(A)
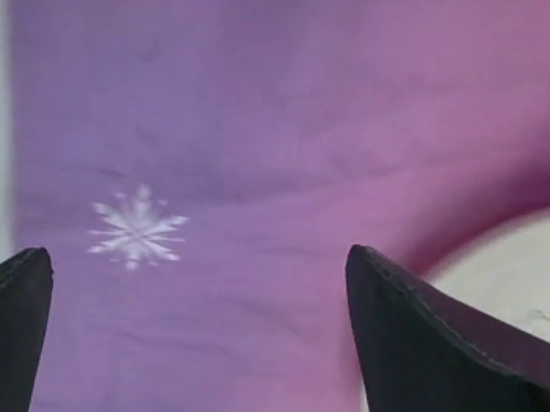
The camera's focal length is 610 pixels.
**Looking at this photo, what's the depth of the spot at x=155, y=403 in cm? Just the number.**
32.5

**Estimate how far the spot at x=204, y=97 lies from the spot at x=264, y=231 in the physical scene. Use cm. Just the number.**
6.9

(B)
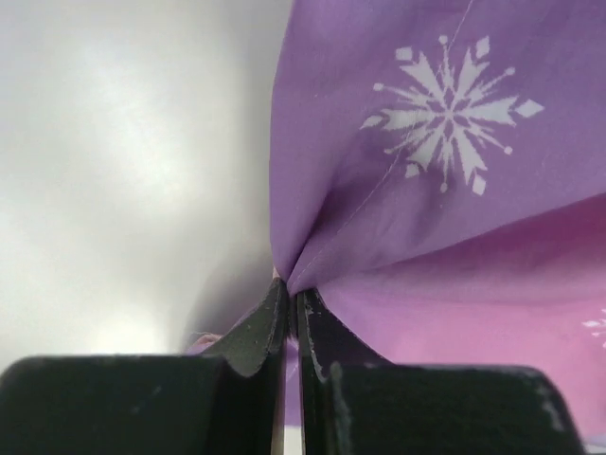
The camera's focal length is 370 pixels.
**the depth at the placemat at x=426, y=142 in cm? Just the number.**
12.6

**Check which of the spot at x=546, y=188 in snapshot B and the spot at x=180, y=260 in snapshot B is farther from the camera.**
spot at x=180, y=260 in snapshot B

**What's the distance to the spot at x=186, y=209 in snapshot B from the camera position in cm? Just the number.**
14.9

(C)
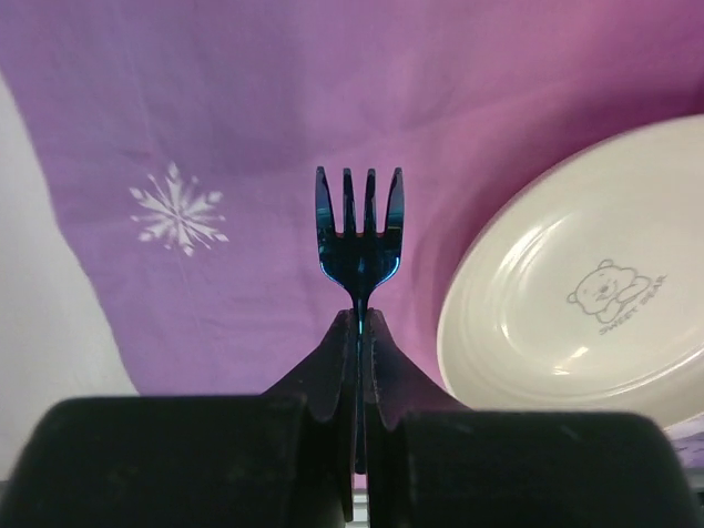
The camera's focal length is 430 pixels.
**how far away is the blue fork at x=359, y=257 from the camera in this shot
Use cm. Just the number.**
12.6

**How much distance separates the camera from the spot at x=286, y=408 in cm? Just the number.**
3.6

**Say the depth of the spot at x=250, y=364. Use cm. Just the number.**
24.8

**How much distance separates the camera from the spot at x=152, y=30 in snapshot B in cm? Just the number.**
11.1

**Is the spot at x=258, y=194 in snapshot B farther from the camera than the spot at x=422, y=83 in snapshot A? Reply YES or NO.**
NO

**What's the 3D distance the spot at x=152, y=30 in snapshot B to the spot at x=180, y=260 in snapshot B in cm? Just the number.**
9.2

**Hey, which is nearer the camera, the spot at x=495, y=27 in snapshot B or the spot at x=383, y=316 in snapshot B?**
spot at x=495, y=27 in snapshot B

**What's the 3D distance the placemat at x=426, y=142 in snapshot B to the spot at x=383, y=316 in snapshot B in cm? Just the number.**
7.6

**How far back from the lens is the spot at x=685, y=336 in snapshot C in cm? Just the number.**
24.8

